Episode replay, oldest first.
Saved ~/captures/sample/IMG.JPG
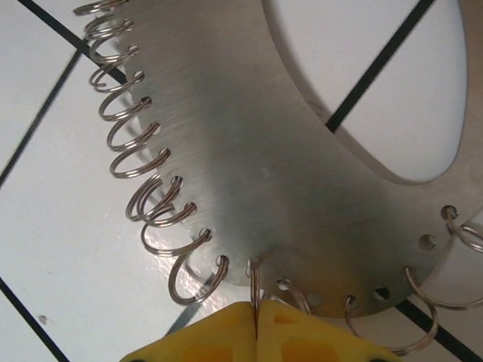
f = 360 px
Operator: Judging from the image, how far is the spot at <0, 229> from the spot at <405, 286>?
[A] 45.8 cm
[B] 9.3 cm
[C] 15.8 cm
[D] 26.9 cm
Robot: C
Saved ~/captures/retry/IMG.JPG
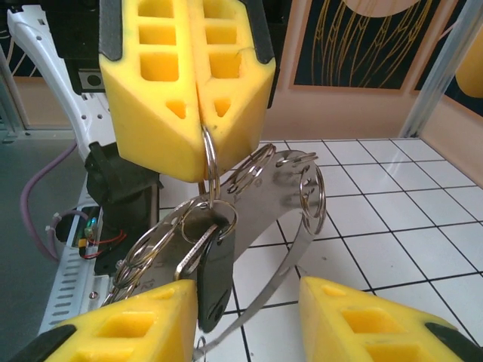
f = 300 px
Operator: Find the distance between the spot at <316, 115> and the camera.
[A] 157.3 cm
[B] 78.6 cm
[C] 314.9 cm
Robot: B
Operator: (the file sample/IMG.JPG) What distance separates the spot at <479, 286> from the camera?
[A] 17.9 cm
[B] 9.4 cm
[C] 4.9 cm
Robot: B
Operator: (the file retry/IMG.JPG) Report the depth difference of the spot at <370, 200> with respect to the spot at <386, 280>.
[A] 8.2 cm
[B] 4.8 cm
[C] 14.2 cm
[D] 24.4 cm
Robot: C
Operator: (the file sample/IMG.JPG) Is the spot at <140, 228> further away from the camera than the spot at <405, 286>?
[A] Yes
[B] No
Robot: A
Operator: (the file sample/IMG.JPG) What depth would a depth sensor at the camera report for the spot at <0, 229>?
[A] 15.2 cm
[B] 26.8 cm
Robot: A
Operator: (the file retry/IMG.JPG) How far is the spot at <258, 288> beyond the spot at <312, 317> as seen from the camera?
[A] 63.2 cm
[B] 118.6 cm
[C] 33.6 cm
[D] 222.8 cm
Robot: C
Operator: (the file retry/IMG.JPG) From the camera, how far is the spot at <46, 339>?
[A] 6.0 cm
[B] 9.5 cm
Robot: A
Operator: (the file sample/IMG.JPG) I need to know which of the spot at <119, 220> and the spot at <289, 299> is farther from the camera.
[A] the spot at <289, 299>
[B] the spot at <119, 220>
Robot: B
